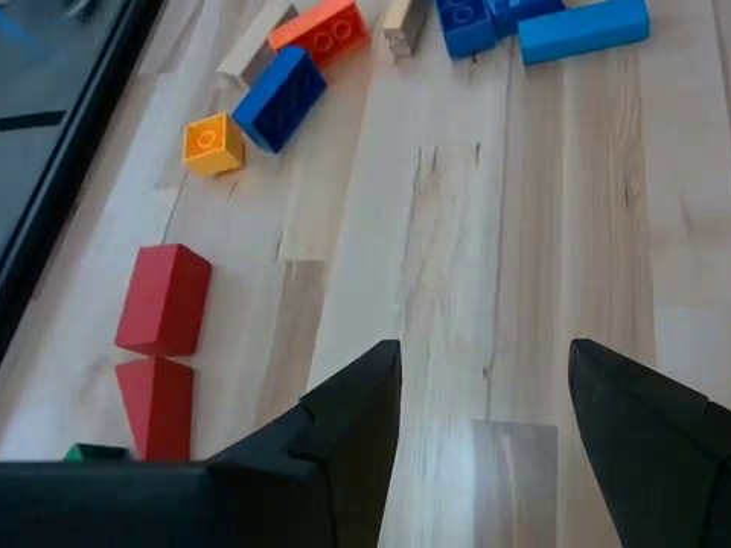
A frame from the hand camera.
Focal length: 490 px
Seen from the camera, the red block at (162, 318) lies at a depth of 27.0 cm.
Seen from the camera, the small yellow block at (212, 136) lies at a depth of 33.1 cm.
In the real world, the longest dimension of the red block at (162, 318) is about 6.3 cm.
